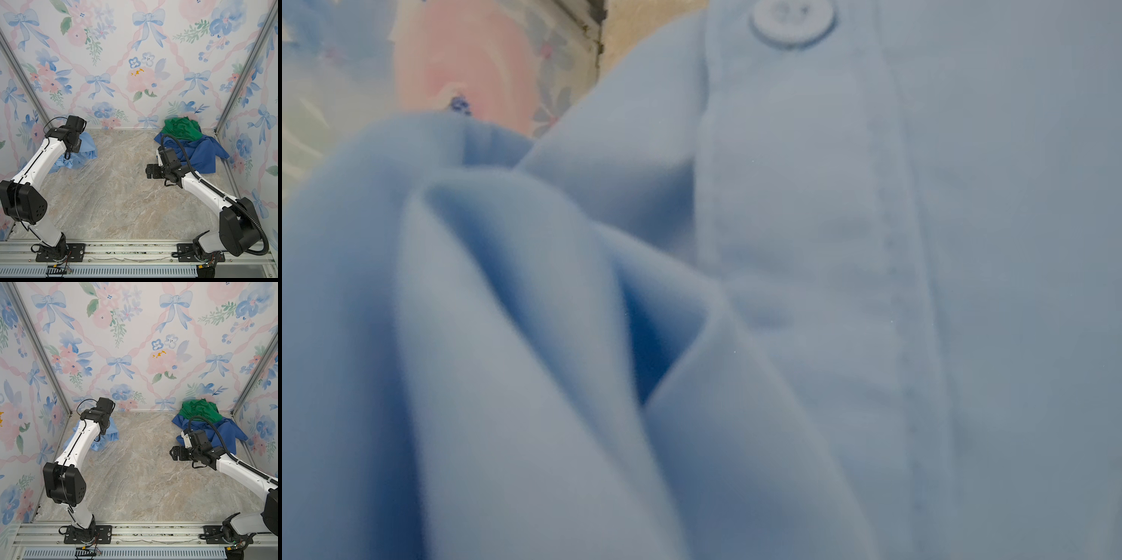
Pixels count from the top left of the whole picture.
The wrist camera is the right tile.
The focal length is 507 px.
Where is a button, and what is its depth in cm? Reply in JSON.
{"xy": [791, 18], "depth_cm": 8.3}
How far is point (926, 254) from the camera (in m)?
0.065
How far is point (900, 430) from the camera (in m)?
0.061
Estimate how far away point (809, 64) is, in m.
0.080
